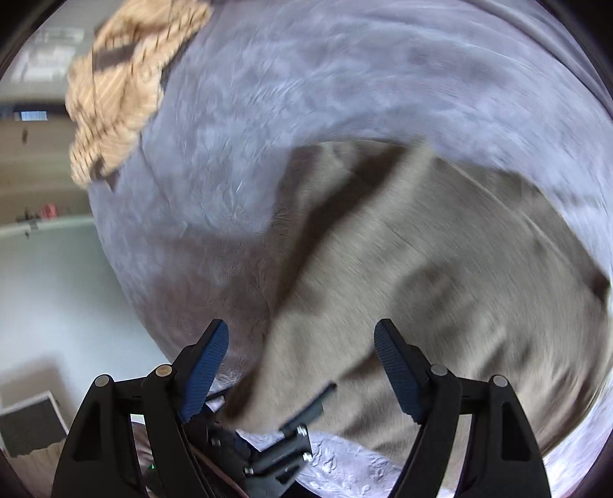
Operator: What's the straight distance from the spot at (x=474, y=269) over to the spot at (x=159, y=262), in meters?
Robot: 0.392 meters.
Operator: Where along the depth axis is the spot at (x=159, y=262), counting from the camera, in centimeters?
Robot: 32.1 centimeters.
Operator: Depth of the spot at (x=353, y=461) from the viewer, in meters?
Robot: 0.199 meters.
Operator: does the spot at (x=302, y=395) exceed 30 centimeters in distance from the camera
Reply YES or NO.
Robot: NO.
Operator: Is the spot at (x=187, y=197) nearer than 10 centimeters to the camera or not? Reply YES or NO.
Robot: NO.
